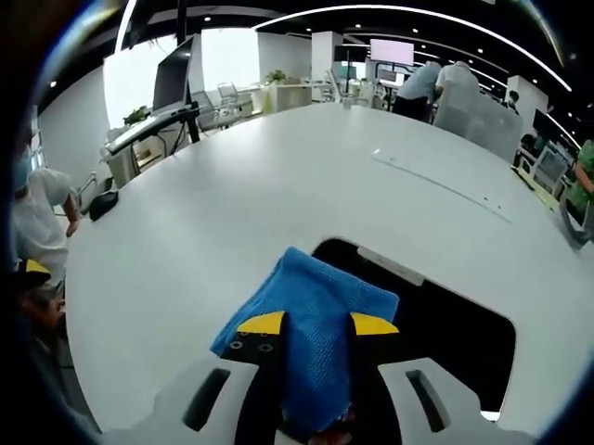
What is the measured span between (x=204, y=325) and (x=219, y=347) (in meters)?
0.037

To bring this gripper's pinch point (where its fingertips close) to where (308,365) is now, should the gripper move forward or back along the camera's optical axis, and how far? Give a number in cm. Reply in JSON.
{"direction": "back", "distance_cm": 3.9}

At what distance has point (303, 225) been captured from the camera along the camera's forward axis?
208mm

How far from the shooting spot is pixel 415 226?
0.666 ft

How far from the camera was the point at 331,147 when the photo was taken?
1.207 ft

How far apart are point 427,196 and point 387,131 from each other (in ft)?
1.103

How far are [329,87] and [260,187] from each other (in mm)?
3667

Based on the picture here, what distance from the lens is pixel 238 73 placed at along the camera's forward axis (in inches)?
137.21

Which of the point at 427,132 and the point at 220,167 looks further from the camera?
the point at 427,132

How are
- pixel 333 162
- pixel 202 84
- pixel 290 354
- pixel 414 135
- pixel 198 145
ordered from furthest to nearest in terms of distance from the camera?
pixel 202 84 > pixel 414 135 > pixel 198 145 > pixel 333 162 > pixel 290 354

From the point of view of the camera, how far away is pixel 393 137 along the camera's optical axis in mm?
443

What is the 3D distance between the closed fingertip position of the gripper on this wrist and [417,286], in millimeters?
84

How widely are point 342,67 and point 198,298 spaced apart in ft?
13.522

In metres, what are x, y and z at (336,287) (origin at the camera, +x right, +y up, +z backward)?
(0.019, -0.040, -0.123)

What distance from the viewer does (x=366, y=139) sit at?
41.3 cm

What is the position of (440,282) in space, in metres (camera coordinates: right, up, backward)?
(0.125, -0.053, -0.148)

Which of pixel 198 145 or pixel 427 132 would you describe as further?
pixel 427 132

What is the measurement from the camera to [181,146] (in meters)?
0.788

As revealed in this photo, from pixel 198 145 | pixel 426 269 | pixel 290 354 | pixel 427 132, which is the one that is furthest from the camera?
pixel 427 132

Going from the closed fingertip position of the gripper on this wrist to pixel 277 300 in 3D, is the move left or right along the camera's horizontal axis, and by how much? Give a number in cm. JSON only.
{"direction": "left", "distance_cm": 3.2}

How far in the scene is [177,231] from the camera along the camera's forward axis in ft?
0.670

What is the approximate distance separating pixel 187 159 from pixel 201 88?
4.601 meters

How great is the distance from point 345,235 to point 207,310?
0.489 feet

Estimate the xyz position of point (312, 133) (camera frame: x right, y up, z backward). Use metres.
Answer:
(0.010, 0.226, -0.438)

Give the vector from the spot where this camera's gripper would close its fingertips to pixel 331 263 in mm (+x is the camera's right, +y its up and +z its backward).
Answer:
(9, 23, -37)

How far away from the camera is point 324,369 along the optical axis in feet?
0.284

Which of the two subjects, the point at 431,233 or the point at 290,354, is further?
the point at 431,233
